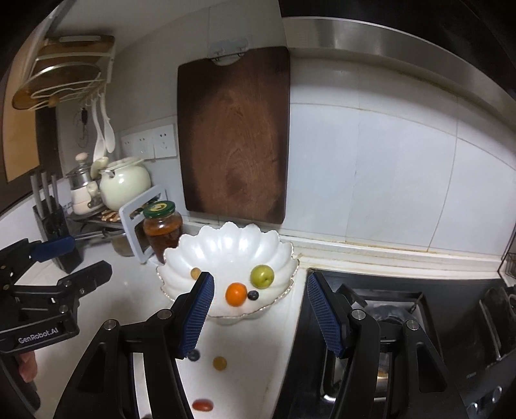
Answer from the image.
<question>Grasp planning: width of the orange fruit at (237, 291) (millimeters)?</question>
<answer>It measures about 38 mm.</answer>
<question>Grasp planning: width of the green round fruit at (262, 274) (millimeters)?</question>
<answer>It measures about 46 mm.</answer>
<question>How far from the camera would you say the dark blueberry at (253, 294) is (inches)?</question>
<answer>It's 14.2 in away.</answer>
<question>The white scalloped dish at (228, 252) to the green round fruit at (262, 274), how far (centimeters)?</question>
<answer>I get 14.3 cm.</answer>
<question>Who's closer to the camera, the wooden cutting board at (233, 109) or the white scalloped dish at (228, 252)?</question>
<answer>I'd say the wooden cutting board.</answer>
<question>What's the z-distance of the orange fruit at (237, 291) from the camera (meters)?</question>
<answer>0.335 m from the camera.</answer>
